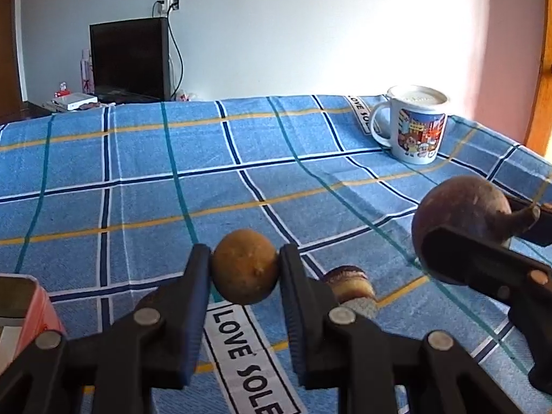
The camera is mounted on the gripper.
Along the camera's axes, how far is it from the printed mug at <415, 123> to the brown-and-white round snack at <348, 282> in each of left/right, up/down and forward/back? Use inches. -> 6.6 in left, 5.2 in down, 8.3 in back
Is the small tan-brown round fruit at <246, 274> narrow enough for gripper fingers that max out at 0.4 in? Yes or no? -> no
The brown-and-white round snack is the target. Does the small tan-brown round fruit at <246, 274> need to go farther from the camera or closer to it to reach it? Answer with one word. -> farther
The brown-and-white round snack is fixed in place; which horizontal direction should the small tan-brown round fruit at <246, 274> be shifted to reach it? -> right
